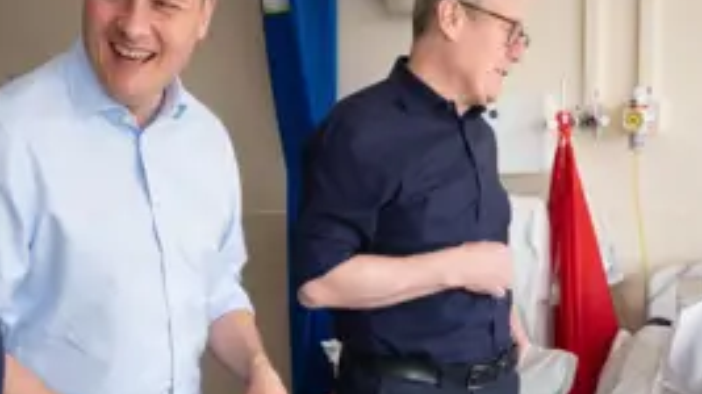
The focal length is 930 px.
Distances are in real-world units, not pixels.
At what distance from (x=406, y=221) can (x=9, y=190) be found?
0.72 metres

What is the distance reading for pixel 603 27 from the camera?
2.58m

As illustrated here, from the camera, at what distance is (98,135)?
4.27 feet

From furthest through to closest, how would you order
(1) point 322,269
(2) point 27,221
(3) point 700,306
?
(3) point 700,306 > (1) point 322,269 > (2) point 27,221

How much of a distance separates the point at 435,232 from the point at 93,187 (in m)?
0.67

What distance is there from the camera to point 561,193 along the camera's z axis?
2541 millimetres

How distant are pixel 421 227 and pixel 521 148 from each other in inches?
42.7

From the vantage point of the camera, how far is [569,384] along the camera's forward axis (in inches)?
93.7

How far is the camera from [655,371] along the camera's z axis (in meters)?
2.24

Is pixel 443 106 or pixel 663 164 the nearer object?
pixel 443 106

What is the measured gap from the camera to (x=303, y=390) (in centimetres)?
288

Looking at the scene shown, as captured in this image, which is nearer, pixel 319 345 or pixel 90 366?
pixel 90 366

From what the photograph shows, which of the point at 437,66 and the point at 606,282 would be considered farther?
the point at 606,282

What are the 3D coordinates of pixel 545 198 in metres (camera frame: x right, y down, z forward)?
(0.56, 0.01, 2.68)

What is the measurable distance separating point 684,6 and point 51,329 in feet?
6.28

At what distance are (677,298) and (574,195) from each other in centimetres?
42

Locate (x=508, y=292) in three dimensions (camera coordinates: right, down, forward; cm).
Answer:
(32, 19, 184)

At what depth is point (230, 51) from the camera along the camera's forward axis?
307cm

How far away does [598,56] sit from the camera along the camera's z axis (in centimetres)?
260

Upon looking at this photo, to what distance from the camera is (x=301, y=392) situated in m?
2.89

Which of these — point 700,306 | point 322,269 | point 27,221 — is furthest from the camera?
point 700,306

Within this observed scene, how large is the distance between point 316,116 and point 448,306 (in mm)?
1220

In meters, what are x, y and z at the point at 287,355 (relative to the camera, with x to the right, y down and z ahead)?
(-0.21, 0.55, 3.17)
